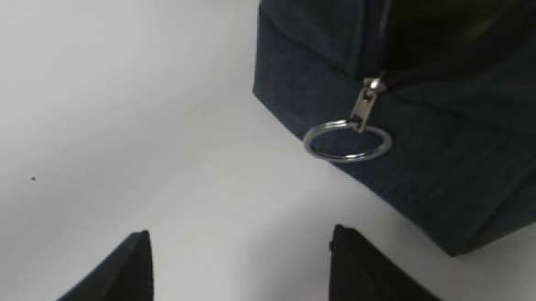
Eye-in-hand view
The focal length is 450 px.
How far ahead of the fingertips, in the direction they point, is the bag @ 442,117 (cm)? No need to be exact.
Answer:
3 cm
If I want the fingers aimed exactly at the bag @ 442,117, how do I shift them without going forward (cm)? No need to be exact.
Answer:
6 cm to the right / 3 cm up
